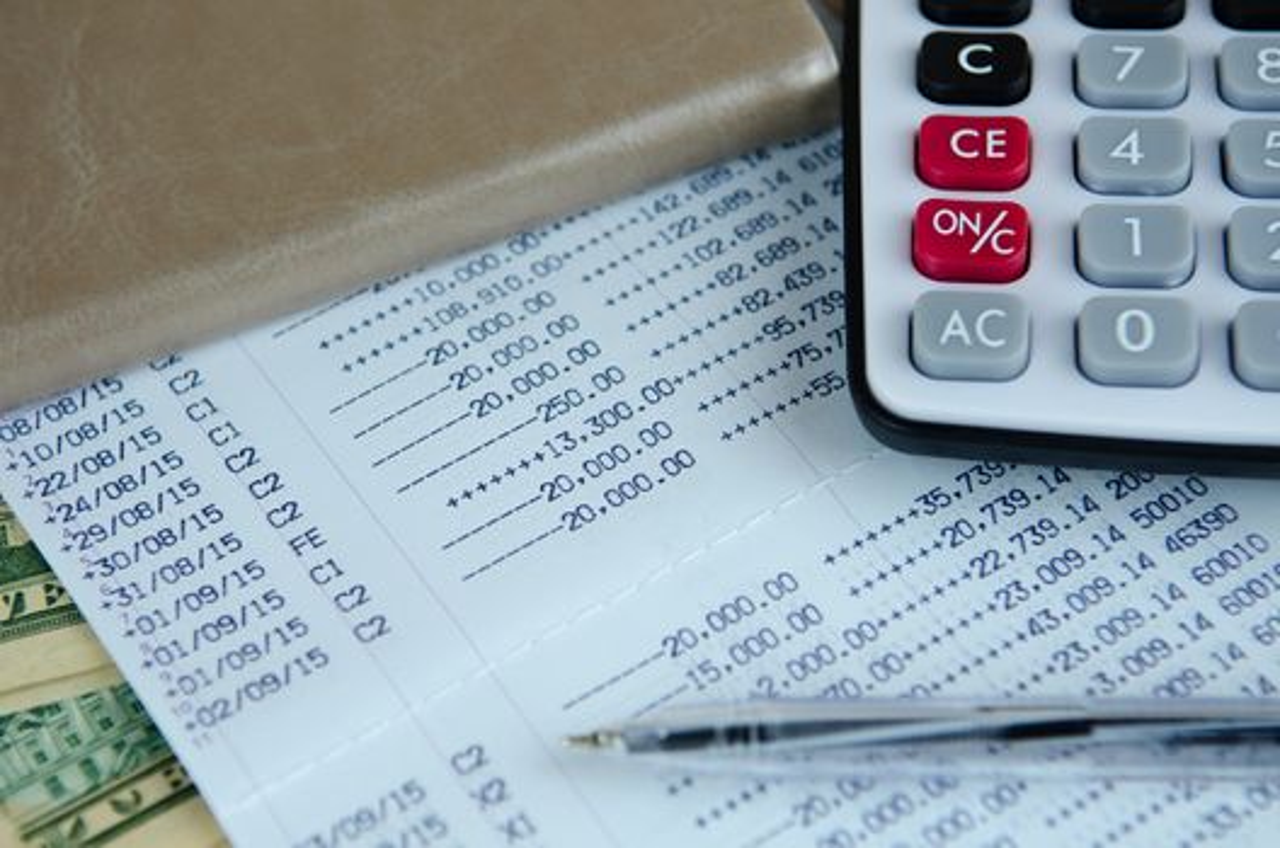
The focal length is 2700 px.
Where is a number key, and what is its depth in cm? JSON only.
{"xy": [1135, 245], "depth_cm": 30.3}
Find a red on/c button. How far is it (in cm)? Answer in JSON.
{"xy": [970, 241], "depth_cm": 30.4}
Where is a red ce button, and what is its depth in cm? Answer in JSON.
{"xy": [973, 153], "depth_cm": 31.2}
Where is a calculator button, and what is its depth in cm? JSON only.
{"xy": [1138, 340], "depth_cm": 29.6}
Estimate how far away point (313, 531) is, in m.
0.30
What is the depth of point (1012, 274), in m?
0.30
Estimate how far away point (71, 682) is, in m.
0.30
